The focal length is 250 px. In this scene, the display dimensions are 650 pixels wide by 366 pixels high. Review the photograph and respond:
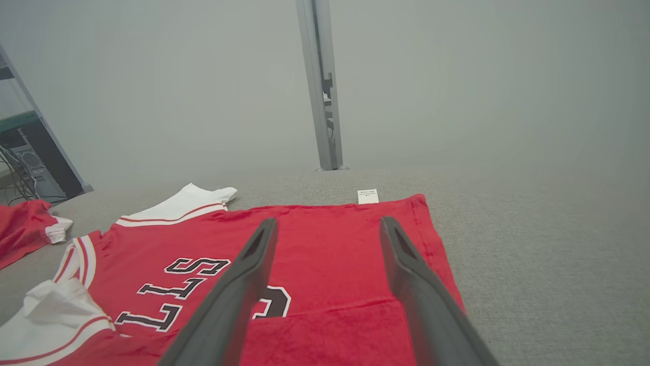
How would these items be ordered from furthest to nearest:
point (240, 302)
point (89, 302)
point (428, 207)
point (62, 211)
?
point (62, 211) > point (428, 207) > point (89, 302) > point (240, 302)

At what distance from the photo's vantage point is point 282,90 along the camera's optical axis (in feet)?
2.291

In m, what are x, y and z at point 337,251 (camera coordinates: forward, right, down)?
(0.251, 0.012, 0.069)

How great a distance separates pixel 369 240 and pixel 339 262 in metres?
0.043

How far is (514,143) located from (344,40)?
50.4cm

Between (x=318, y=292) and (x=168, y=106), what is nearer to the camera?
(x=318, y=292)

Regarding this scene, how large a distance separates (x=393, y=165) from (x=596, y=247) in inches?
21.20

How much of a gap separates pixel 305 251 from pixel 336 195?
0.402ft

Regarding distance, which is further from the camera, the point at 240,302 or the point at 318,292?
the point at 318,292

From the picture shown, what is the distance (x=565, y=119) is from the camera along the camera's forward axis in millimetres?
608

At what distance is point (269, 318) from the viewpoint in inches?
7.42

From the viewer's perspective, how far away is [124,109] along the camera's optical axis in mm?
789

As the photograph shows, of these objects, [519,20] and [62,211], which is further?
[519,20]

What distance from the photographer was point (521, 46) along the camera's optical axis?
565 millimetres

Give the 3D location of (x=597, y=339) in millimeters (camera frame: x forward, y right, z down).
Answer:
(154, 187, 106)

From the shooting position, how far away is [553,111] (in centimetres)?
60.5

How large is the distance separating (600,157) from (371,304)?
0.818m

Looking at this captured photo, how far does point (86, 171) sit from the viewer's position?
0.929 metres

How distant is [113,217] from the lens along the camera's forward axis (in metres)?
0.387

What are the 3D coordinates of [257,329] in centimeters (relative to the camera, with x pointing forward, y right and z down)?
(18.4, -5.2, 11.2)

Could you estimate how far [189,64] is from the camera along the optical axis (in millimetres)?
701

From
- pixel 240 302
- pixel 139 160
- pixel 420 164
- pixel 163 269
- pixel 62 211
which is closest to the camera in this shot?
pixel 240 302

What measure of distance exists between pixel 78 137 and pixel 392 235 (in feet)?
3.885
